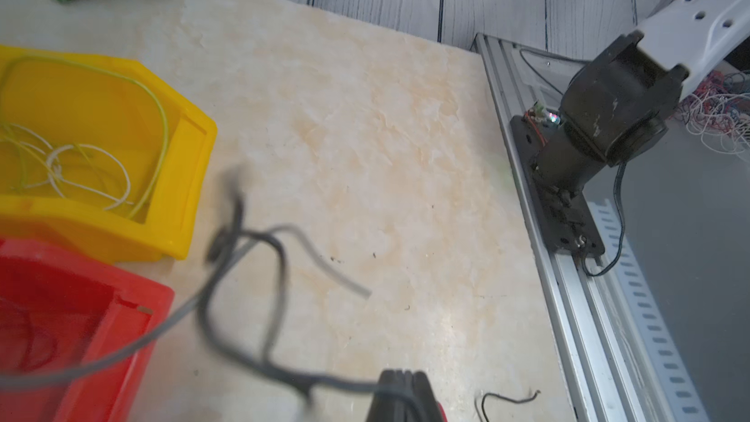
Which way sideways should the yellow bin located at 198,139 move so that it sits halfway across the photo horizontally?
Right
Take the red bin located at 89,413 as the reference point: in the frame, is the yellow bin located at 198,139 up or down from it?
Up
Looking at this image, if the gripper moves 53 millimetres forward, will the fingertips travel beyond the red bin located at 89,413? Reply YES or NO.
YES
